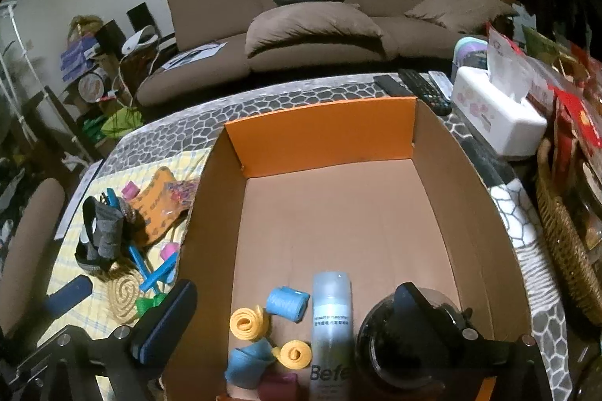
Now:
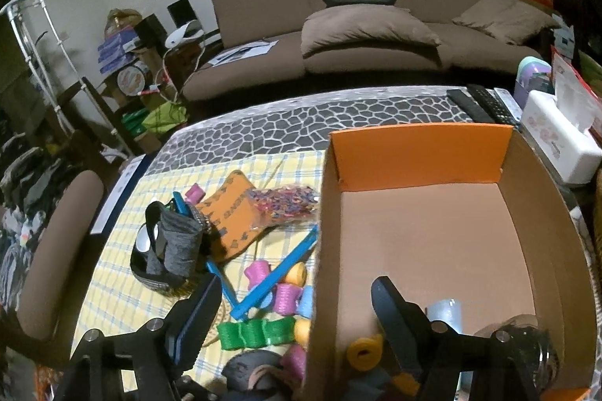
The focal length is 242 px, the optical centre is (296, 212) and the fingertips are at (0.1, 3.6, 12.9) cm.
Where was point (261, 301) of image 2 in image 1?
[165, 276]
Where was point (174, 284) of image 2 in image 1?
[105, 267]
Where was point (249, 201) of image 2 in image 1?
[167, 192]
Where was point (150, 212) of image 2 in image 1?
[87, 207]
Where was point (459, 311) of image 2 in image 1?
[347, 284]
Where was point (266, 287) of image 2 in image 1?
[169, 263]
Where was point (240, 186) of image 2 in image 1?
[163, 180]
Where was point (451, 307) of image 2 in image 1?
[338, 280]
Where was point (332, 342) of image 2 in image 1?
[221, 312]
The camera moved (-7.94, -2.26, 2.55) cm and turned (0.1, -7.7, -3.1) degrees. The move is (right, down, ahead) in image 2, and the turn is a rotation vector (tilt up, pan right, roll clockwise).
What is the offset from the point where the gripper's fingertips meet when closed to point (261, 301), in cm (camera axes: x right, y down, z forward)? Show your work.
Match in image 1: (165, 276)
Lens distortion: too large to triangulate
Depth by eye ≈ 22.4 cm
Right of the camera ≈ -3.4 cm
Down from the camera ≈ 8.7 cm
From the fingertips = (right, down, depth) − fingertips = (-3.4, 8.7, 22.4) − (0.1, 3.6, 12.9) = (-3.5, 5.1, 9.5) cm
Would closing now pinch that exact spot? no
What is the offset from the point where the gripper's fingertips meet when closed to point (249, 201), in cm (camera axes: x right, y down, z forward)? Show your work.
Match in image 1: (167, 192)
Lens distortion: too large to triangulate
Depth by eye ≈ 31.5 cm
Right of the camera = (x − centre x) × depth / focal length = (249 − 296) × 31.5 / 242 = -6.1 cm
Down from the camera = (y − centre y) × depth / focal length = (201 − 212) × 31.5 / 242 = -1.4 cm
From the fingertips = (right, down, depth) − fingertips = (-6.1, -1.4, 31.5) − (0.1, 3.6, 12.9) = (-6.2, -5.0, 18.6) cm
Would closing now pinch that exact spot? no
